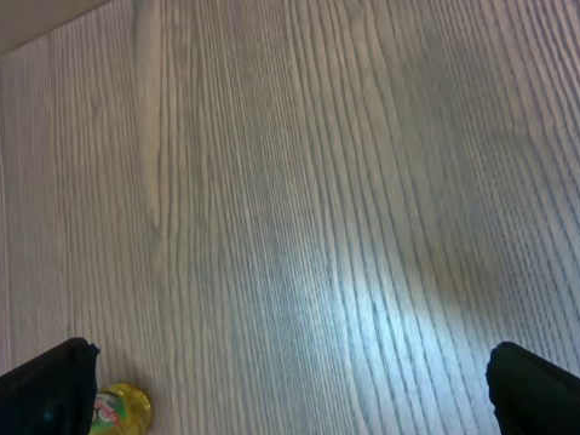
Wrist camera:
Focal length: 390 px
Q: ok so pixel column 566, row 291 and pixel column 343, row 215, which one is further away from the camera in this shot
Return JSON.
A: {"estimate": "pixel column 343, row 215"}
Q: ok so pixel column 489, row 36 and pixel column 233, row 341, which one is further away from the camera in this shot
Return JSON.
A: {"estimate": "pixel column 233, row 341"}
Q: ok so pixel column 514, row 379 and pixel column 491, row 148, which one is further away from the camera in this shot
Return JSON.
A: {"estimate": "pixel column 491, row 148"}
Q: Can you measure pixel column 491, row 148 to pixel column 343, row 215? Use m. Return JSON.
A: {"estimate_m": 0.116}
